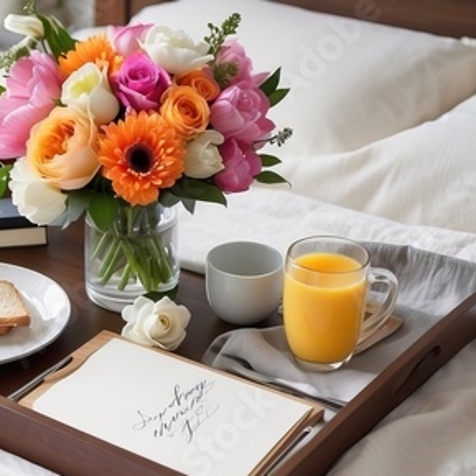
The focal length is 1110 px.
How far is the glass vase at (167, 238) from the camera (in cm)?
141.6
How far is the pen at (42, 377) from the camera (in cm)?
127.2
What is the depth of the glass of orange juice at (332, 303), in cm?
128.6
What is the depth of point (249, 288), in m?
1.40
